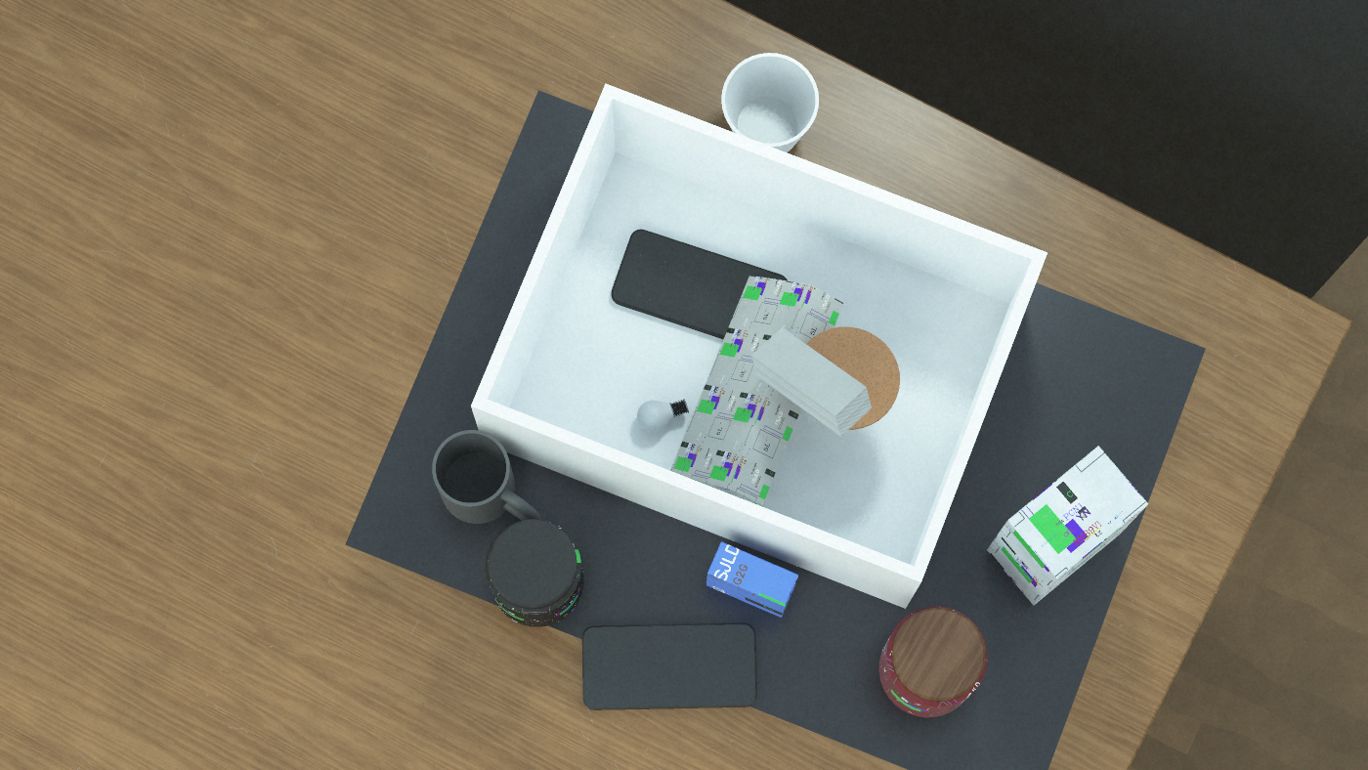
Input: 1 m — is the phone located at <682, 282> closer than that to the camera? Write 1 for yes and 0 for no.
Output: 0
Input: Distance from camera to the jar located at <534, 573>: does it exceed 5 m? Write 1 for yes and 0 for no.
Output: 0
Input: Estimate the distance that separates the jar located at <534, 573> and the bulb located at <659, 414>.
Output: 0.2 m
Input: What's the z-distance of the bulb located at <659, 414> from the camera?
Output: 2.7 m
